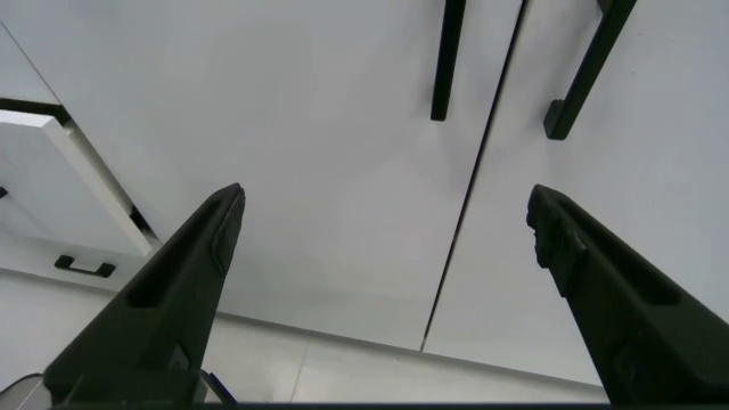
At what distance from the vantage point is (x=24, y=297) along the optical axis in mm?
786

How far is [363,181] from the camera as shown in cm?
34.8

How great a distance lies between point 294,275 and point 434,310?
20.0 cm

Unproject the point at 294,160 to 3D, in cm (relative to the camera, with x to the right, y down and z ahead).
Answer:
(-6.2, -4.3, 34.5)

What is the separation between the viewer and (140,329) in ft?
0.229

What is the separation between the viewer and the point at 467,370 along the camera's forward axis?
697 millimetres

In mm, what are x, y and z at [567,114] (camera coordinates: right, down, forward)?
(134, -60, 239)

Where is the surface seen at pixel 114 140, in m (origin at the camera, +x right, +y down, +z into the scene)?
(-0.248, -0.066, 0.370)

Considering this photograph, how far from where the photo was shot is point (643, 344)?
0.073 metres

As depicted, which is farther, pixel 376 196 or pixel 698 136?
pixel 376 196

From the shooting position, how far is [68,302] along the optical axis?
30.66 inches

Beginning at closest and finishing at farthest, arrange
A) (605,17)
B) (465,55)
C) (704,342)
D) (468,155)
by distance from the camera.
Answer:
1. (704,342)
2. (605,17)
3. (465,55)
4. (468,155)

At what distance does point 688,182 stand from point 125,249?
24.85 inches

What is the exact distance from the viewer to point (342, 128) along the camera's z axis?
12.03 inches

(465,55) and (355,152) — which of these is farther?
(355,152)

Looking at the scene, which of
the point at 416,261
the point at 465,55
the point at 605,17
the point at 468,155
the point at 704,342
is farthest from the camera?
the point at 416,261

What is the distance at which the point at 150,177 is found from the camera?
15.92 inches

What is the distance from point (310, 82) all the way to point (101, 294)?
2.559 ft

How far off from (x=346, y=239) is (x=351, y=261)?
0.147ft

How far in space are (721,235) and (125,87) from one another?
0.534 metres

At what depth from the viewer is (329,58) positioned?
0.858 ft

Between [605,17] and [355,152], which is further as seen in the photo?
[355,152]

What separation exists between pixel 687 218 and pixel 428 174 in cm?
22.4
